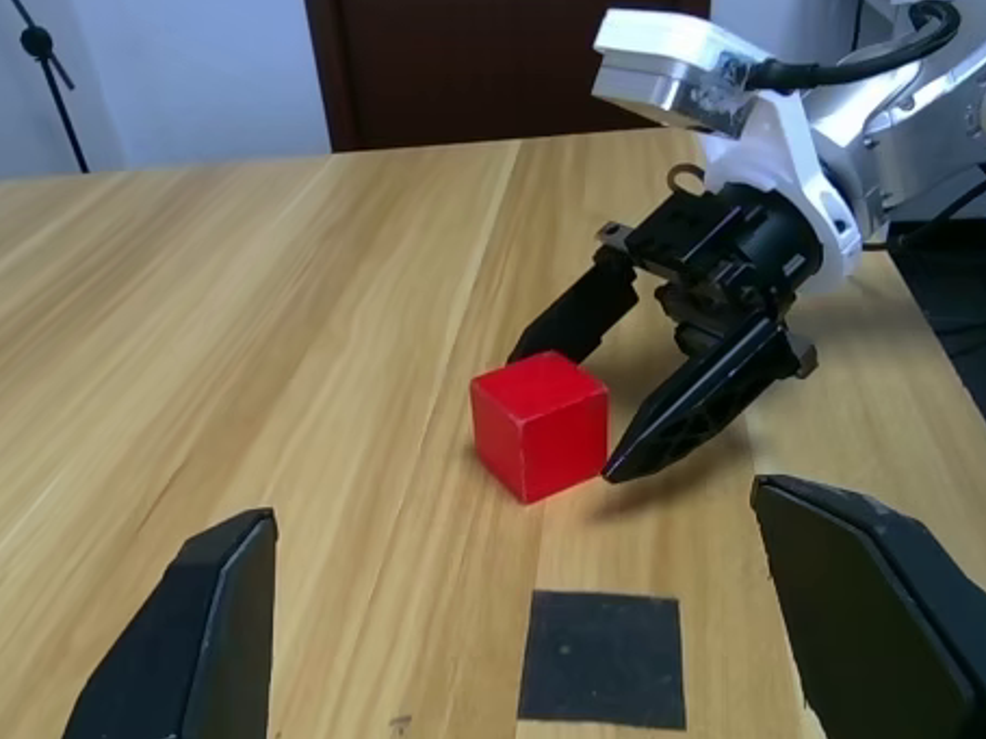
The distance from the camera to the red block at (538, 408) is 31.8 cm.
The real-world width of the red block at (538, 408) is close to 5.6 cm.
